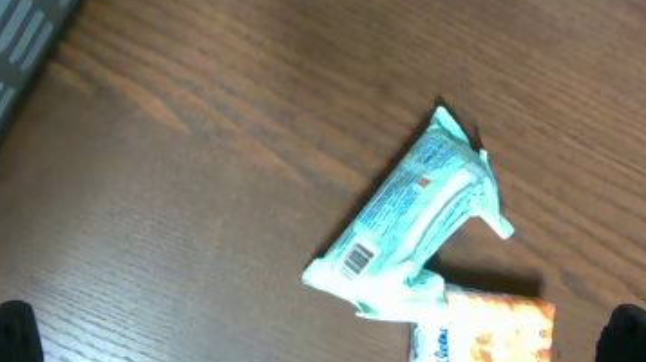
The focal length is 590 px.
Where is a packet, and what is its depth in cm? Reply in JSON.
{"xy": [482, 352], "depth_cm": 31.7}
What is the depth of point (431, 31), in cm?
36.8
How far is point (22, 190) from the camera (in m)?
0.323
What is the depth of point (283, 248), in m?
0.340
